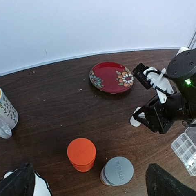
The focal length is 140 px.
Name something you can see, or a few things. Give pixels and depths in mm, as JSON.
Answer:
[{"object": "orange bottle", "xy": [81, 154], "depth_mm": 226}, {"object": "grey-capped bottle", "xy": [117, 171], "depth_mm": 209}]

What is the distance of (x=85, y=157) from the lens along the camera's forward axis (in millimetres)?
223

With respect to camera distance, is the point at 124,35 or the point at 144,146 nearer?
the point at 144,146

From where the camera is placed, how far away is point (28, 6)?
354mm

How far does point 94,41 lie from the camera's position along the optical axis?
1.838 feet

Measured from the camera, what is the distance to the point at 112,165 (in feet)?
0.71

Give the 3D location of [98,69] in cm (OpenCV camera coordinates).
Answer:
(0.3, -10.7, 50.5)

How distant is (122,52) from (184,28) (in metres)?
0.45

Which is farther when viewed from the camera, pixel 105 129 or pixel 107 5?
pixel 107 5

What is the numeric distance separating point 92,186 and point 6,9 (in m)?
0.59

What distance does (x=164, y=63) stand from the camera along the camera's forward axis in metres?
0.58

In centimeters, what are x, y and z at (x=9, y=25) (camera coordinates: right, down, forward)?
(-31.2, -26.3, 37.6)

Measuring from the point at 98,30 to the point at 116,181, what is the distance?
531mm

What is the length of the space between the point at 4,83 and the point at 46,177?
39.3 centimetres

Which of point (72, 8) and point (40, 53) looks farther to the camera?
point (40, 53)

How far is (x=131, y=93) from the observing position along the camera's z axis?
18.06 inches

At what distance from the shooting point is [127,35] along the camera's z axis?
58.1 cm

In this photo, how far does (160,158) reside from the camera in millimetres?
327
